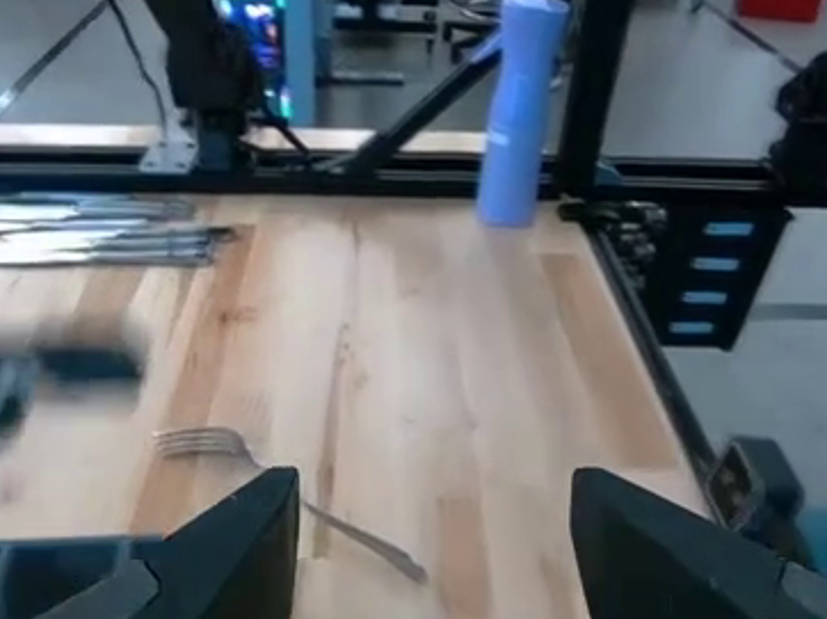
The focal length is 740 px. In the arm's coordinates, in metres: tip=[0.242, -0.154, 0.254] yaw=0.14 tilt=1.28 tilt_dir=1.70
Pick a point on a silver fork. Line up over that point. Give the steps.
Silver fork: pixel (188, 439)
Where the gripper would land: below the image
Error right in the image: about -0.118 m
Error up in the image: about 0.287 m
Image right, in the arm's axes = (cos(yaw), sin(yaw)) = (cos(0.14), sin(0.14)) = (0.990, 0.140)
Image up, in the arm's axes = (-sin(yaw), cos(yaw)) = (-0.140, 0.990)
Move = error right * image right + error up * image up = -0.118 * (0.990, 0.140) + 0.287 * (-0.140, 0.990) = (-0.157, 0.268) m
New position = tip + move = (0.242, -0.154) + (-0.157, 0.268) = (0.085, 0.114) m
Length of the move = sqrt((-0.157)^2 + 0.268^2) = 0.311 m
Lined up already (within 0.02 m)? 0.311 >= 0.02, so no
